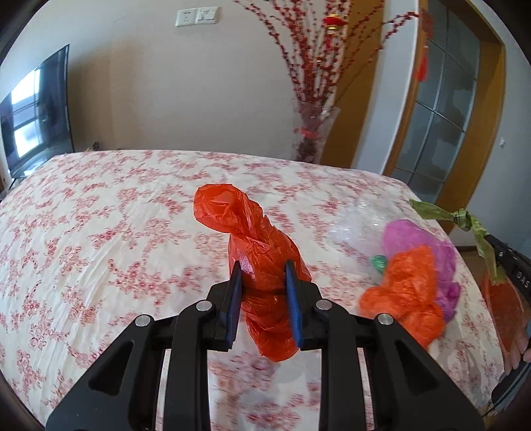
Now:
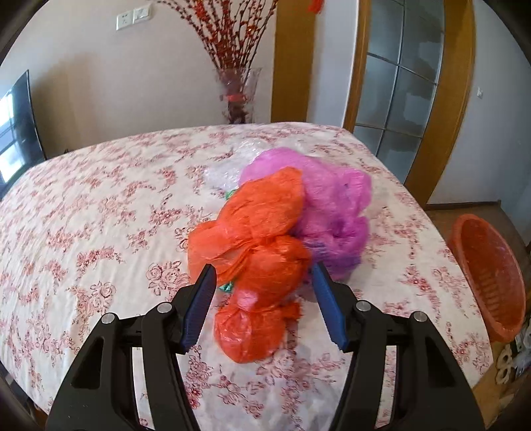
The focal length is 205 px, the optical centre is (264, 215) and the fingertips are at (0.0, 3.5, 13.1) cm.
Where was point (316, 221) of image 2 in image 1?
[439, 288]
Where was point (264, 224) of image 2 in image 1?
[422, 293]
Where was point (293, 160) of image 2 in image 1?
[418, 234]
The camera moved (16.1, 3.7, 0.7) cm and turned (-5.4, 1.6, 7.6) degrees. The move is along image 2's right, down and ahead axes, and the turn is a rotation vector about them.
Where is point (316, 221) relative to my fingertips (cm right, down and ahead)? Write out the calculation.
Same point in image 1: (439, 288)
Lens distortion: too large to triangulate
Depth ≈ 16.0 cm
Right of the camera = (x − centre x) × depth ÷ focal length = (316 − 264) × 16.0 ÷ 205 = 4.1 cm
Down from the camera = (y − centre y) × depth ÷ focal length = (221 − 215) × 16.0 ÷ 205 = 0.5 cm
From the fingertips = (right, down, depth) − fingertips = (4.1, 0.5, 16.0) − (0.0, 3.5, 13.1) = (4.1, -3.0, 2.9) cm
Is that point where the fingertips would close? no
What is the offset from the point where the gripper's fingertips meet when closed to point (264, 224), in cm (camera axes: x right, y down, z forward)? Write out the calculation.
Same point in image 1: (422, 293)
Lens distortion: too large to triangulate
Depth ≈ 13.8 cm
Right of the camera = (x − centre x) × depth ÷ focal length = (264 − 264) × 13.8 ÷ 205 = 0.0 cm
Down from the camera = (y − centre y) × depth ÷ focal length = (224 − 215) × 13.8 ÷ 205 = 0.6 cm
From the fingertips = (right, down, depth) − fingertips = (0.0, 0.6, 13.8) − (0.0, 3.5, 13.1) = (0.0, -2.9, 0.7) cm
Is that point where the fingertips would close? no
